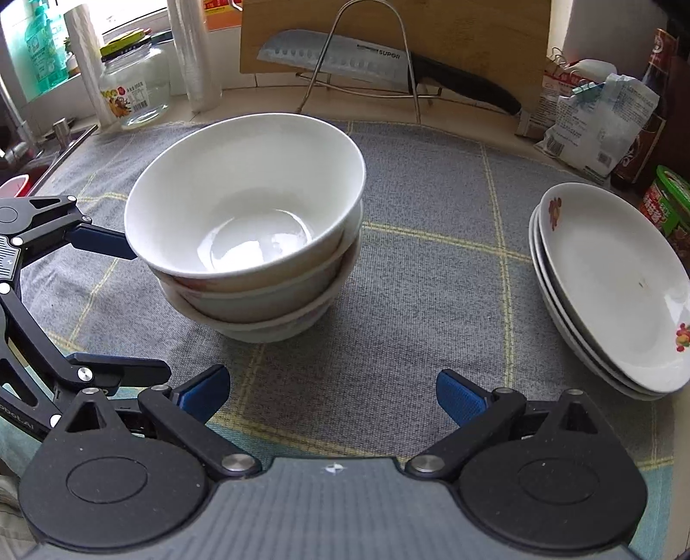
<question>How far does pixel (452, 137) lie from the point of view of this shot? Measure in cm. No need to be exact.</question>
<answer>It's about 31 cm away.</answer>
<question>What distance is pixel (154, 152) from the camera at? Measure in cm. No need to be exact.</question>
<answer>Looks like 30 cm.</answer>
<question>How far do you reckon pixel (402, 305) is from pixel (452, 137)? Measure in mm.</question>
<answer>About 231 mm, straight-line.</answer>
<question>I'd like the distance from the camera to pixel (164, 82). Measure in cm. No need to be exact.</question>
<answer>Its depth is about 35 cm.</answer>
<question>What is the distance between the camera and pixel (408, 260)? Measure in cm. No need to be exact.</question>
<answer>The camera is 21 cm from pixel (408, 260).</answer>
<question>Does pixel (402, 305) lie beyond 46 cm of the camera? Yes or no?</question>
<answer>No.</answer>
